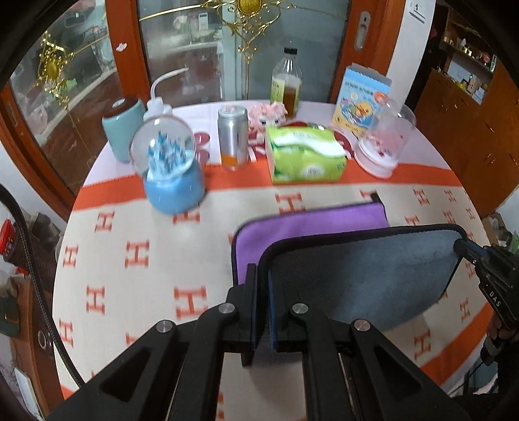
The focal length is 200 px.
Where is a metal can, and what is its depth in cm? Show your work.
Location: (232, 136)
Edge pixels: (218, 137), (248, 136)
Apparent size = √((248 − 218)² + (137 − 136)²) = 30 px
Actual size ≈ 5.2 cm
Depth = focal length × actual size / apparent size = 200 × 5.2 / 30 = 34.7 cm
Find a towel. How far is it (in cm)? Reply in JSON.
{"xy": [363, 275], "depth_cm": 15.8}
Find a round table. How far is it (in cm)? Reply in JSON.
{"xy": [136, 259], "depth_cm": 27.2}
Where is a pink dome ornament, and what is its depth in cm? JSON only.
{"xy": [382, 139], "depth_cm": 33.3}
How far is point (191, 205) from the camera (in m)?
0.31
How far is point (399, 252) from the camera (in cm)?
16.4
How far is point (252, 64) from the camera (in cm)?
48.7
